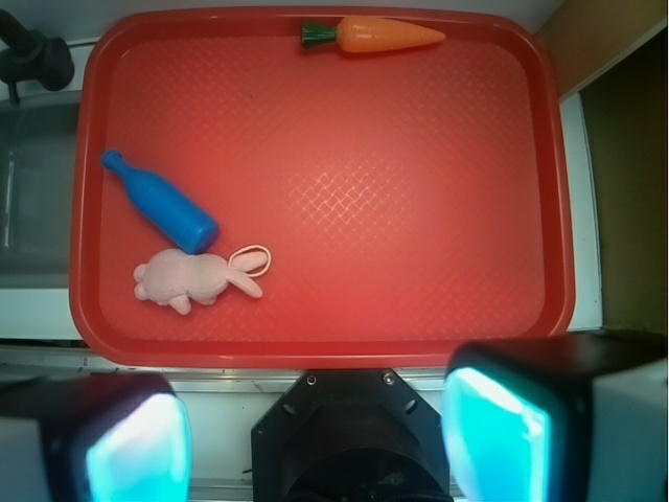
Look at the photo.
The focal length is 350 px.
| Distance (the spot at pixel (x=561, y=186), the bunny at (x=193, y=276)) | 30.1 centimetres |
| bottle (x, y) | (x=162, y=205) |
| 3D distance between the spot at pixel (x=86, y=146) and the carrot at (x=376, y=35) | 25.8 centimetres |
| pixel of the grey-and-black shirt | no grey-and-black shirt in view |
